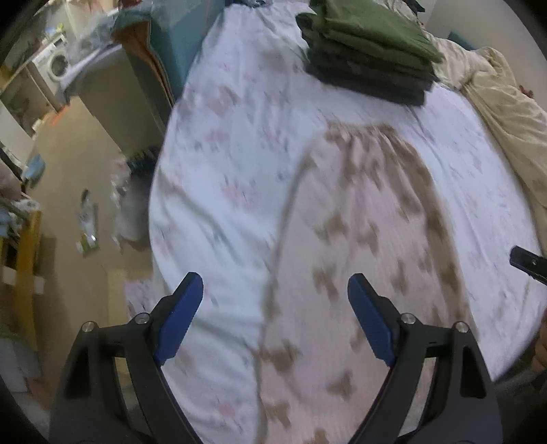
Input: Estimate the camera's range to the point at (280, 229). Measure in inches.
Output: 10.1
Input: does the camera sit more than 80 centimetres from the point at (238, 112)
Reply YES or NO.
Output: NO
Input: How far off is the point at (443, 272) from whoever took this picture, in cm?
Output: 23.9
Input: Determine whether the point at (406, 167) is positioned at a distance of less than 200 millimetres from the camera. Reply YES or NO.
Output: NO
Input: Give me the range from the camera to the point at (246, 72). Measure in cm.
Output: 34.7
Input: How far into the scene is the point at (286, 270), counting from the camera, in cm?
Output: 23.7
